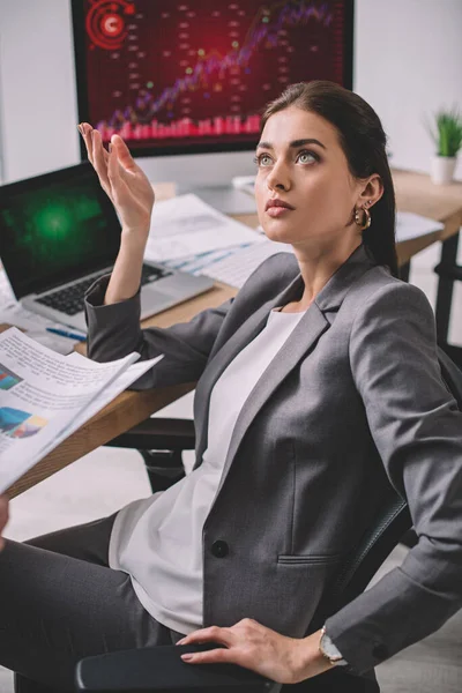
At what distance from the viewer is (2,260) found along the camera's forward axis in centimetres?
169

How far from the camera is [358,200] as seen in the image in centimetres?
126

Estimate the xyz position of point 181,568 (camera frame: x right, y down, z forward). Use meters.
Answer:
(-0.07, 0.32, 1.26)

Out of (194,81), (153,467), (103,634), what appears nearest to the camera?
(103,634)

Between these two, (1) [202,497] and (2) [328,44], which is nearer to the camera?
(1) [202,497]

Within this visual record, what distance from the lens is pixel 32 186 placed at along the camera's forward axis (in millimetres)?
1734

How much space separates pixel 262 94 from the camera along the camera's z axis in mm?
2354

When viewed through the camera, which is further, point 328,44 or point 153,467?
point 328,44

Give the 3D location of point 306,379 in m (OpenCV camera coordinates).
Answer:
(0.10, 0.04, 1.17)

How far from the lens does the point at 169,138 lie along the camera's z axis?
2.29 m

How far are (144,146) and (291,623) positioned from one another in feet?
4.69

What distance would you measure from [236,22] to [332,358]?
4.59 ft

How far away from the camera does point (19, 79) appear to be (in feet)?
7.31

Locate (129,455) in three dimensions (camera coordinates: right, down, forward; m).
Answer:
(-0.32, 0.35, 2.83)

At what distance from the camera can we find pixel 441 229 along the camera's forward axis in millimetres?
2238

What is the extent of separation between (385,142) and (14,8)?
4.31 ft

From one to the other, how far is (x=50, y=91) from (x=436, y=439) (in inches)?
63.3

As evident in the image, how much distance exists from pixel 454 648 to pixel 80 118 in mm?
1518

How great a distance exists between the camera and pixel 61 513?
254 cm

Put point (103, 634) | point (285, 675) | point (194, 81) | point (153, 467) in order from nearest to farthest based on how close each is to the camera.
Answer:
point (285, 675), point (103, 634), point (153, 467), point (194, 81)

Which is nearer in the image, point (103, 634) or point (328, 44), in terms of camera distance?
point (103, 634)

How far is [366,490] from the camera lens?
45.6 inches

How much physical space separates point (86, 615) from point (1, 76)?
1490 millimetres
